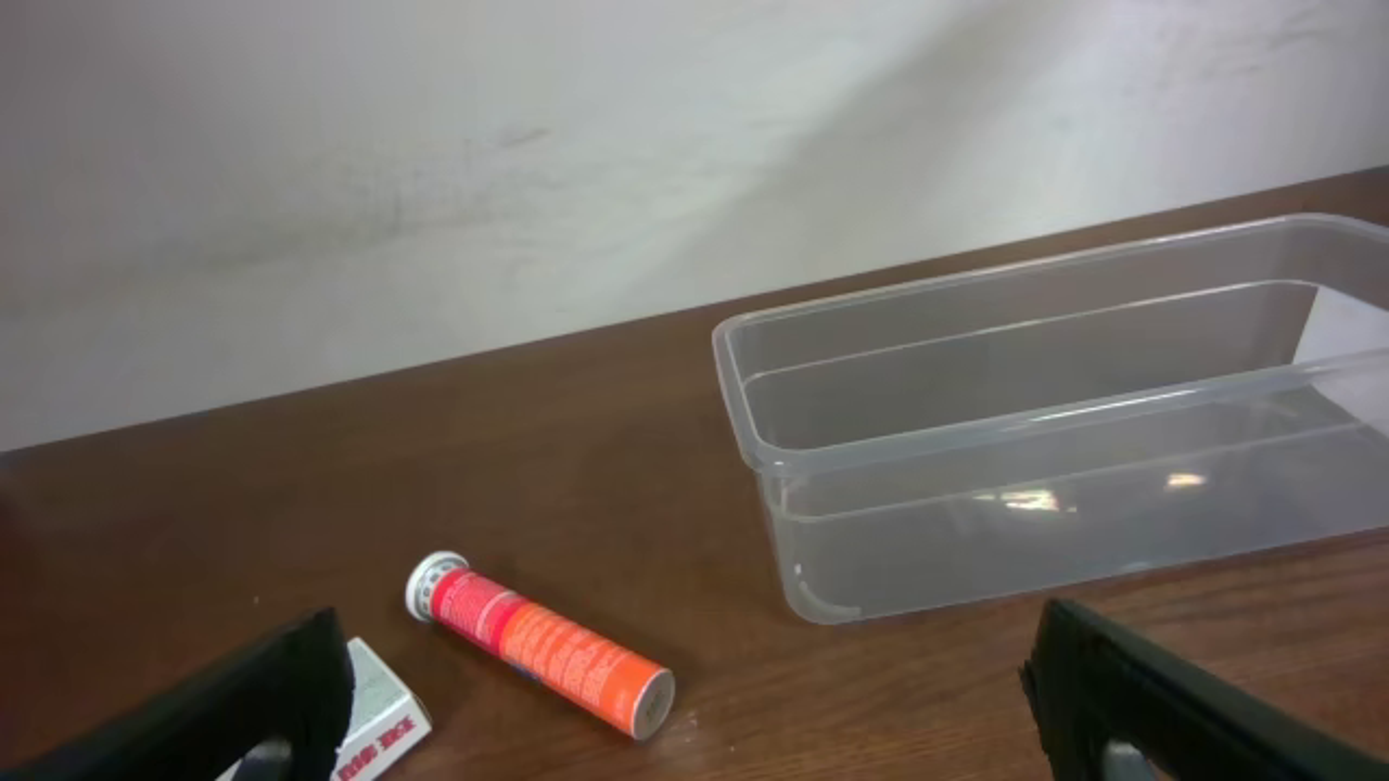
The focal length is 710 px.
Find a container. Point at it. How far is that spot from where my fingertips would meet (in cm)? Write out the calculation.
Where the fingertips would meet: at (691, 641), depth ~ 9.5 cm
Container: at (1081, 415), depth ~ 24.7 cm
Forward = object depth - fingertip depth = 24.7 - 9.5 = 15.2 cm
Right of the fingertips ~ 13.6 cm
Down from the fingertips ~ -2.5 cm
Straight-line distance = sqrt(forward**2 + right**2 + down**2) = sqrt(15.2**2 + 13.6**2 + (-2.5)**2) = 20.5 cm
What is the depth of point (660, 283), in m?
0.619
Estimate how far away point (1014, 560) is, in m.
0.289
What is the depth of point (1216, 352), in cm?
36.3
